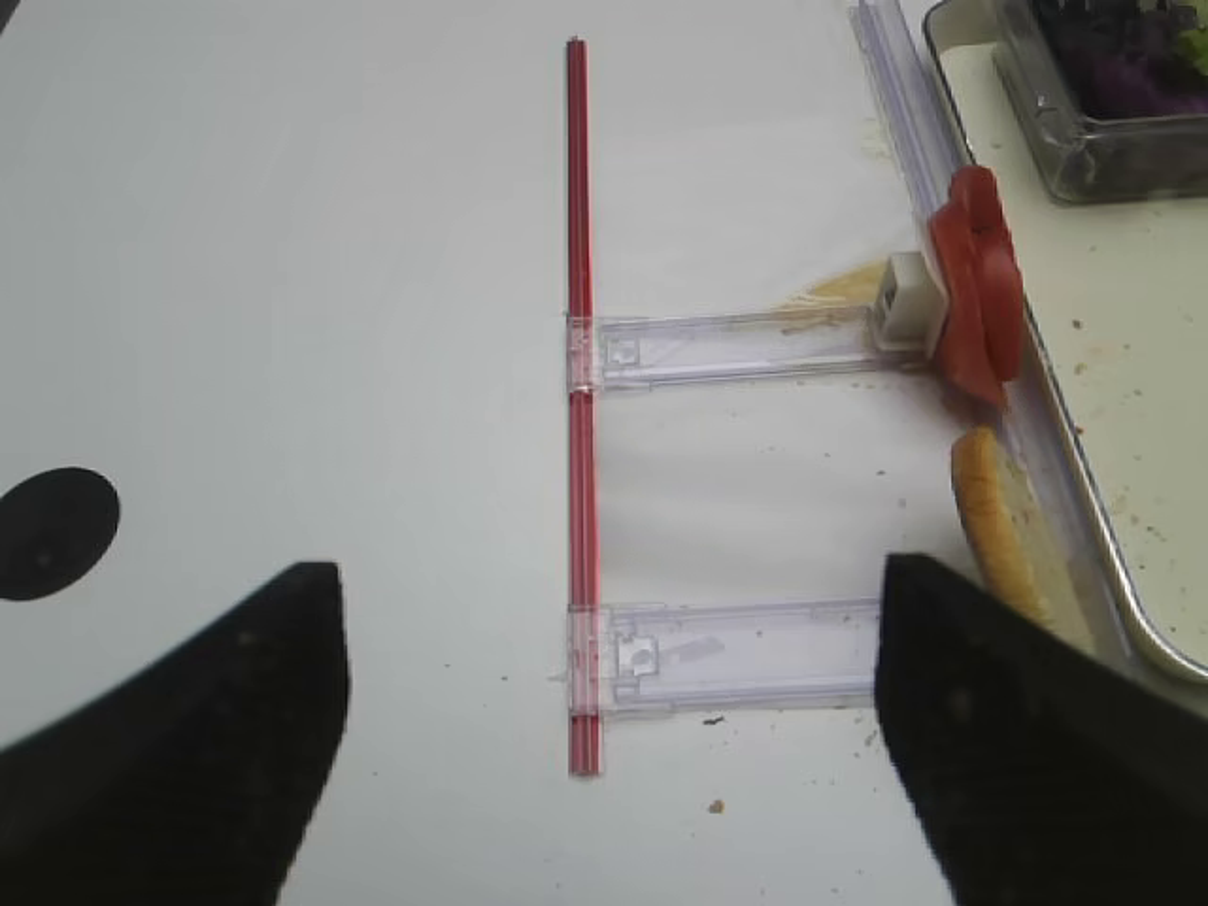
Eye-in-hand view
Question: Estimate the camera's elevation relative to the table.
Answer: 329 mm

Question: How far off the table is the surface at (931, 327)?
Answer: 28 mm

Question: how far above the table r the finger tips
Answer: 213 mm

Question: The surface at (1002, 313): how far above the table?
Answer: 52 mm

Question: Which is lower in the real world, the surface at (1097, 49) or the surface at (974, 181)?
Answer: the surface at (1097, 49)

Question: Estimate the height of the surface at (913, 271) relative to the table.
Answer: 45 mm

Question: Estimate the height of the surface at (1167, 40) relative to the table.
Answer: 41 mm

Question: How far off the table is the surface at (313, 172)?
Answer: 0 mm

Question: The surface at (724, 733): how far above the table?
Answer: 0 mm

